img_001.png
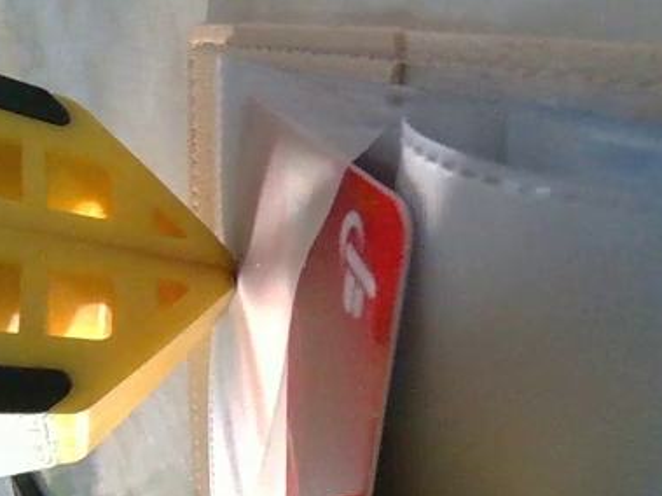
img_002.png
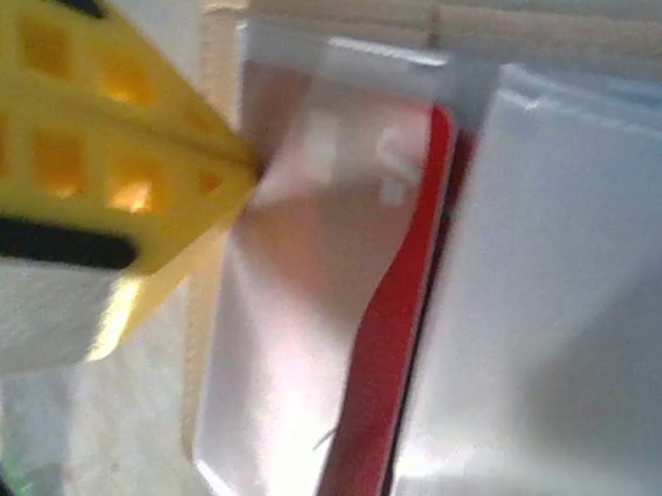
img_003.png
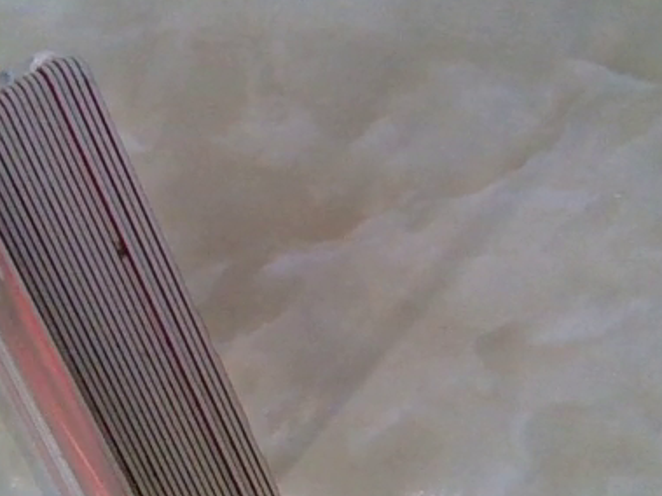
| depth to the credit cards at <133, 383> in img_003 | 3.3 inches. |
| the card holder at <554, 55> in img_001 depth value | 2.7 inches. |
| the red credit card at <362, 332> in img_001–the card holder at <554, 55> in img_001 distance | 1.3 inches. |
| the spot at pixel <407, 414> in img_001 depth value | 3.1 inches. |
